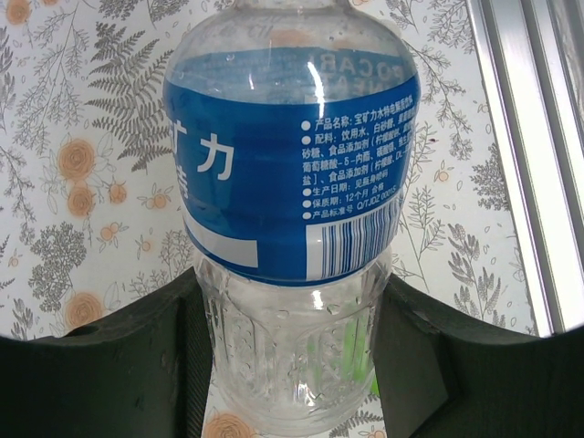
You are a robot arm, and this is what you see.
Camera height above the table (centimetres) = 30
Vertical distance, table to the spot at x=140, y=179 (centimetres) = 0
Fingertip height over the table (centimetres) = 15
